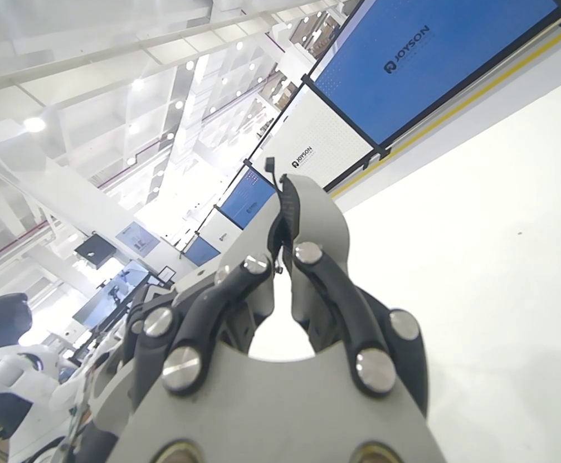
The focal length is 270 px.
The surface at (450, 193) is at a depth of 33 centimetres.
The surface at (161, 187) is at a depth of 812 centimetres.
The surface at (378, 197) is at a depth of 50 centimetres.
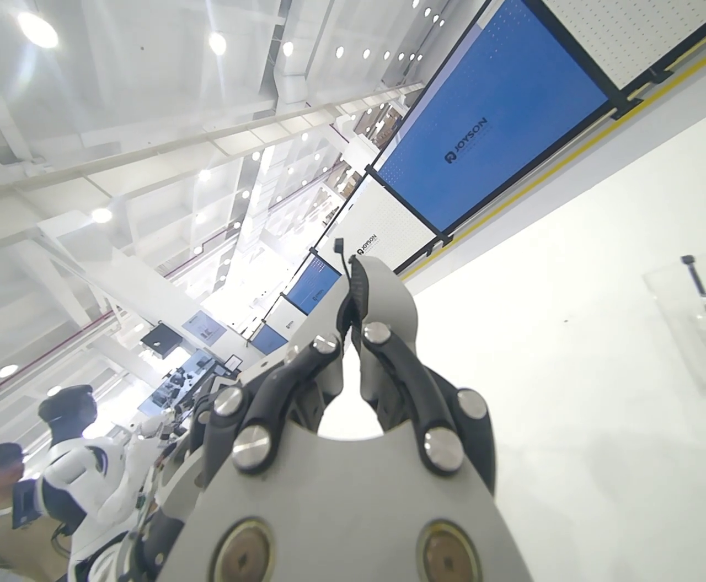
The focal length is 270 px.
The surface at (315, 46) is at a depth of 687 centimetres.
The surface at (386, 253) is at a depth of 281 centimetres.
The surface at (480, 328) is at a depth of 33 centimetres.
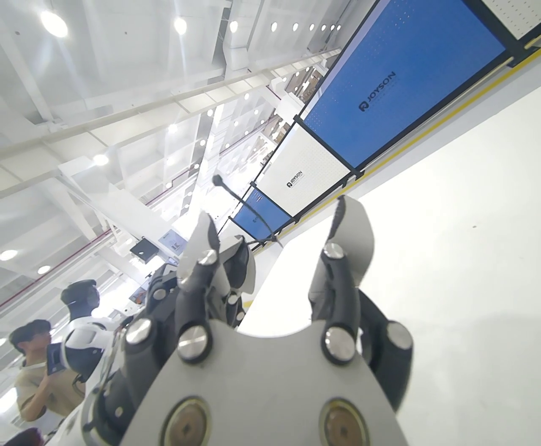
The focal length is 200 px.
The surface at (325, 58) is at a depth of 942 centimetres.
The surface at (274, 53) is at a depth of 831 centimetres.
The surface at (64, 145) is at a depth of 479 centimetres.
